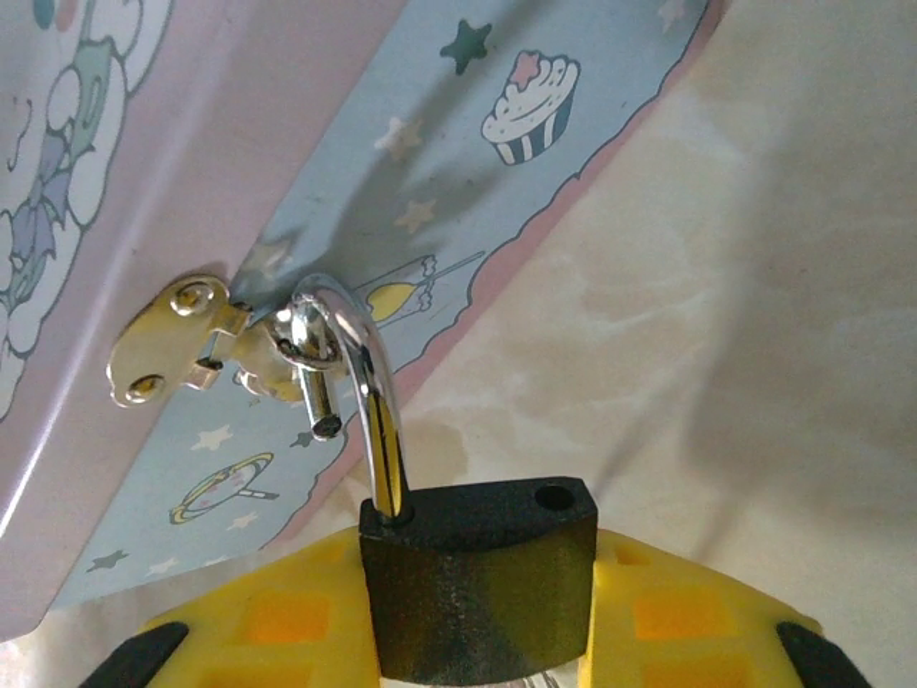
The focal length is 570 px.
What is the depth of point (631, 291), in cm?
10.3
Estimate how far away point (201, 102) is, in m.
0.062
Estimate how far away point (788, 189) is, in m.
0.089
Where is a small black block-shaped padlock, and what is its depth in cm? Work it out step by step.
Pixel: (479, 584)
Opposite edges: (368, 595), (592, 572)
Apparent size = sqrt((592 - 368)^2 + (595 - 572)^2) = 225 px
True size ≈ 3.0 cm
Distance = focal length * true size / apparent size = 570 * 3.0 / 225 = 7.6 cm
